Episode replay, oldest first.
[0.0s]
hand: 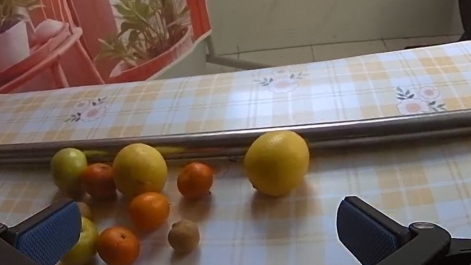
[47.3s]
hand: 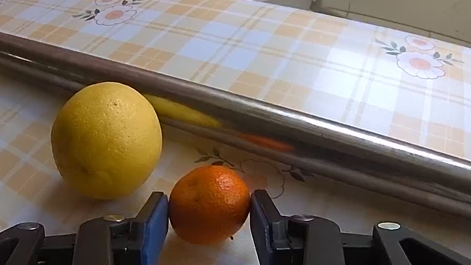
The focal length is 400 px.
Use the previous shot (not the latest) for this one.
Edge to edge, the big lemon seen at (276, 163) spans 2.5 in.
